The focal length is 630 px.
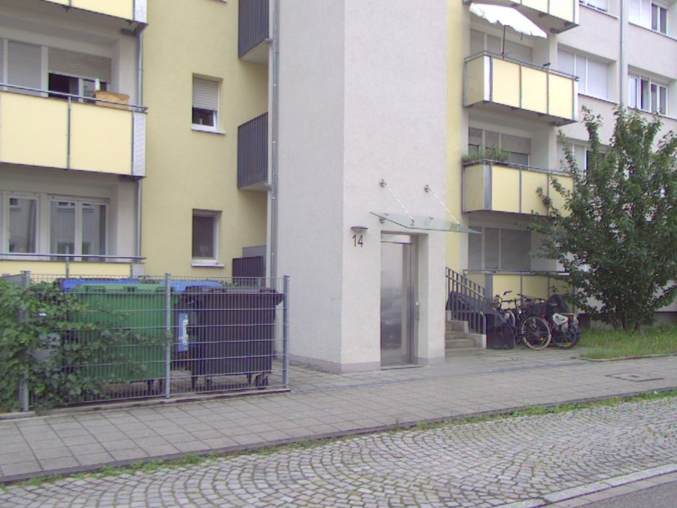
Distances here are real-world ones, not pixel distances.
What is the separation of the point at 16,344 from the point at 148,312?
1.55 metres

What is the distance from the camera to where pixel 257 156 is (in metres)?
12.6

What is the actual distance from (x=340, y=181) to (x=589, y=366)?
5394mm

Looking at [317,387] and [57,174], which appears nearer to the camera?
[317,387]

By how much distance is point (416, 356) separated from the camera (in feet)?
37.3

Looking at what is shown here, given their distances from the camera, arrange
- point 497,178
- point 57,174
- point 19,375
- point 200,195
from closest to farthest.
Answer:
point 19,375 < point 57,174 < point 200,195 < point 497,178

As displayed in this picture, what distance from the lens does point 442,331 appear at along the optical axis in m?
13.3

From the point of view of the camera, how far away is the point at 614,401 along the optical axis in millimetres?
8772

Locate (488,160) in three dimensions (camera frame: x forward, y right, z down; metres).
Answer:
(19.10, 4.39, -2.62)

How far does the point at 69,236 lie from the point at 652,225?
15196mm

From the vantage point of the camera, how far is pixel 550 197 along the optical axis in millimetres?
18679

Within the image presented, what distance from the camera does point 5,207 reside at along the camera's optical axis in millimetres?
11674

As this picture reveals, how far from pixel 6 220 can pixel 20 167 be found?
121cm

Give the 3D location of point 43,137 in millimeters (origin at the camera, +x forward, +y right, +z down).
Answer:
(10611, -5145, -1939)

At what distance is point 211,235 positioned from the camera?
13583 mm

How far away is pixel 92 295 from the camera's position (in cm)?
713

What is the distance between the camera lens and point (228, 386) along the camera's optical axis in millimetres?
8337

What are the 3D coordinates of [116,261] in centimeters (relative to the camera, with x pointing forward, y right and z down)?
(1200, -436, 15)

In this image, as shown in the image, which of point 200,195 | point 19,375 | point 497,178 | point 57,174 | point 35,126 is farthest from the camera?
point 497,178

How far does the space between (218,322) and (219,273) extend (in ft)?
18.1

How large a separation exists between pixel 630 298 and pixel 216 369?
40.4 feet

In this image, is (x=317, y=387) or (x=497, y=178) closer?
(x=317, y=387)

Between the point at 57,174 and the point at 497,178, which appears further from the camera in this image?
the point at 497,178
